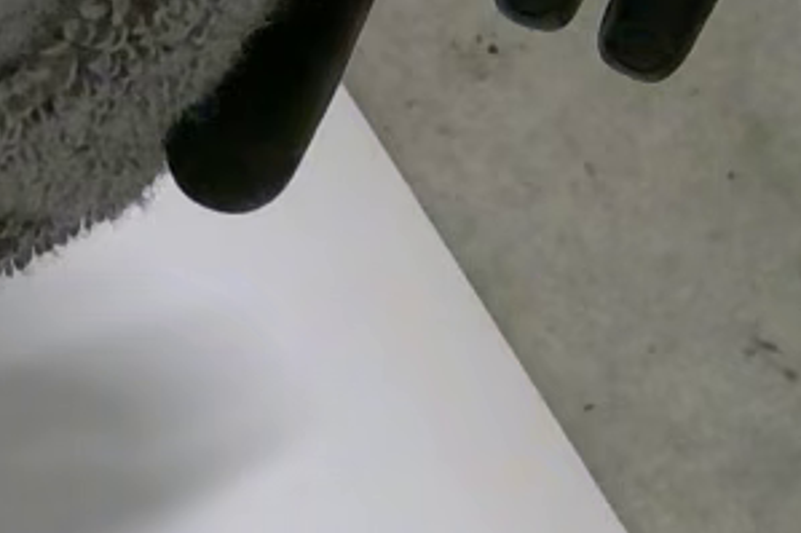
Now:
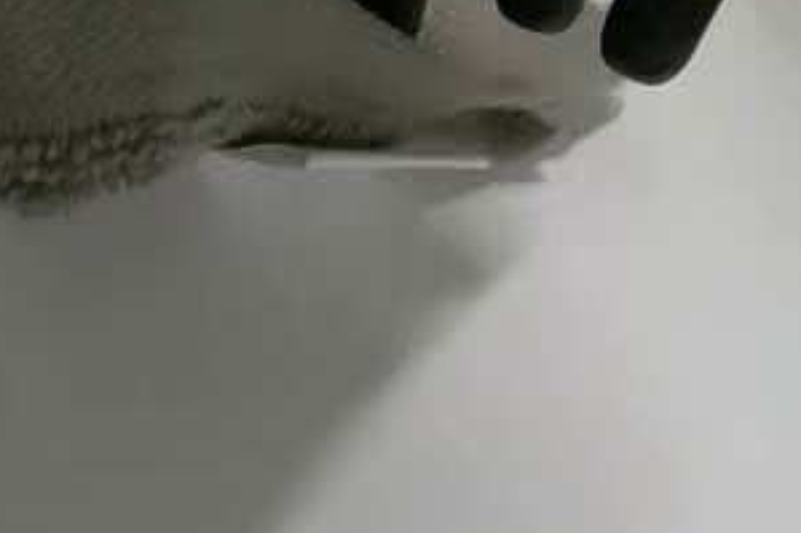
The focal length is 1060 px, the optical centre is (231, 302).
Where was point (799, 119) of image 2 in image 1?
out of view
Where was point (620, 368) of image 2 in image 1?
out of view
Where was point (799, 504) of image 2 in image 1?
out of view
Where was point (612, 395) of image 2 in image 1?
out of view
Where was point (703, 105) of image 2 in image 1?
out of view
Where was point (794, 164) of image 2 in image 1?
out of view
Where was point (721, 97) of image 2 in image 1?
out of view
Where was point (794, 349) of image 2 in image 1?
out of view
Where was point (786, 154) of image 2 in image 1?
out of view
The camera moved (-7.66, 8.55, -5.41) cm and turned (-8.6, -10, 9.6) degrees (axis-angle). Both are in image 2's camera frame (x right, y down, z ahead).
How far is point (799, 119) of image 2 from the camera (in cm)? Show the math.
Match in image 1: out of view, so can't triangulate
Estimated depth ~ 40.9 cm
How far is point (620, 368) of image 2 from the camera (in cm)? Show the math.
Match in image 1: out of view, so can't triangulate
Estimated depth ~ 23.4 cm
